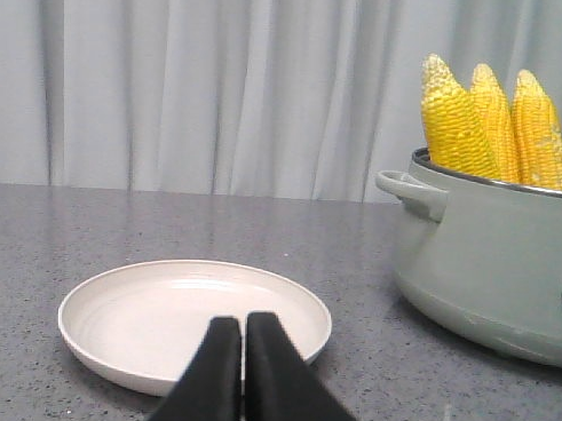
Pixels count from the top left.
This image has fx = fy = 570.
From the middle of the image, which direction, right or left, should a sideways sweep go so that it reaches the border having never met the pot at (x=512, y=264)?
=> left
Starting from the centre of the picture, which direction leads away from the cream plate at (x=133, y=322), right or left?
=> right
